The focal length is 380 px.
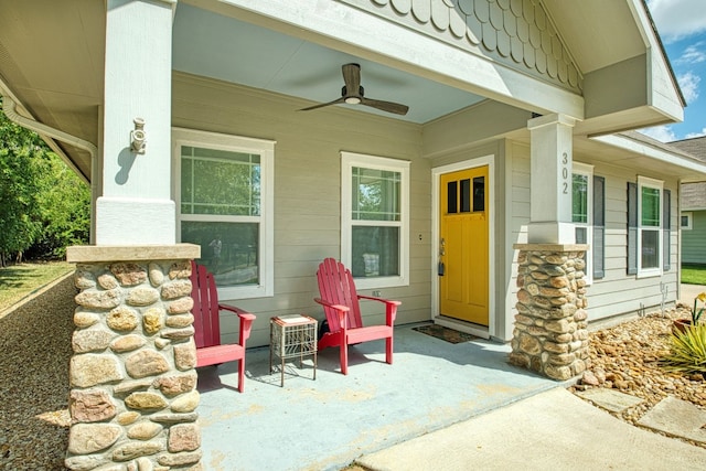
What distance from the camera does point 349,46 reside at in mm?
2426

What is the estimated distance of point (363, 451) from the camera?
2.27m

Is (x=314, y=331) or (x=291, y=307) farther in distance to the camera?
(x=291, y=307)

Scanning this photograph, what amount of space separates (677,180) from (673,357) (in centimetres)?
533

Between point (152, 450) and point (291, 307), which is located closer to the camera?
point (152, 450)

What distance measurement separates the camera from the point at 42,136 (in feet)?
16.6

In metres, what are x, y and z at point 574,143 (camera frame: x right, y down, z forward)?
(2.89, -1.20, 4.95)

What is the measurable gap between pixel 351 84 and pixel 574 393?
343 centimetres

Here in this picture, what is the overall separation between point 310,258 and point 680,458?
3.46 metres

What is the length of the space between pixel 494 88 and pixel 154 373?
10.1 ft

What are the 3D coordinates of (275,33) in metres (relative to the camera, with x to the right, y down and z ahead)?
(-0.61, -1.58, 2.97)

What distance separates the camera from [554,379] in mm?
3428

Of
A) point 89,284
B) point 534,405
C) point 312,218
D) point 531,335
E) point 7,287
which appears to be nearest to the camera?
point 89,284

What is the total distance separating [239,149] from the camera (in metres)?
4.01

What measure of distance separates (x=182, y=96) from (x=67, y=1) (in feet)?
4.94

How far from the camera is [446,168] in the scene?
527cm

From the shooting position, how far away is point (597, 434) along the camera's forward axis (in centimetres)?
261

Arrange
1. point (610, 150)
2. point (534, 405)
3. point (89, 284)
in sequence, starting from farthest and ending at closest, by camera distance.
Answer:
point (610, 150), point (534, 405), point (89, 284)

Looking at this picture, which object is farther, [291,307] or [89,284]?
[291,307]

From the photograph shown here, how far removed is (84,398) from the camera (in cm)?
161

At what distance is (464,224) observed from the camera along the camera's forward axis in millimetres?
5094

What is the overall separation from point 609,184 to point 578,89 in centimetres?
306

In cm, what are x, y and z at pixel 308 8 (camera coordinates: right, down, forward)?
(-26, -133, 222)
